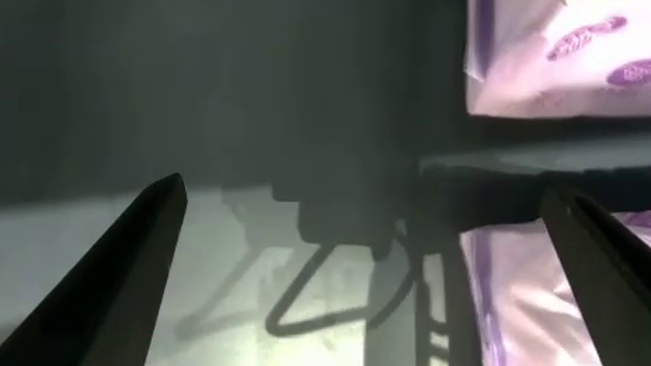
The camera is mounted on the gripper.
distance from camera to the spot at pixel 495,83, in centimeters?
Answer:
16.3
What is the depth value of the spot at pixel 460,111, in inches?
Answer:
9.1
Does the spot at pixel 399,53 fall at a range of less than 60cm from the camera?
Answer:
yes
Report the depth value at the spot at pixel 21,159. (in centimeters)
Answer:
25.5
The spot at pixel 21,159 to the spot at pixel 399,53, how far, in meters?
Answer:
0.210
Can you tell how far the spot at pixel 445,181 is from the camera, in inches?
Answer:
9.0
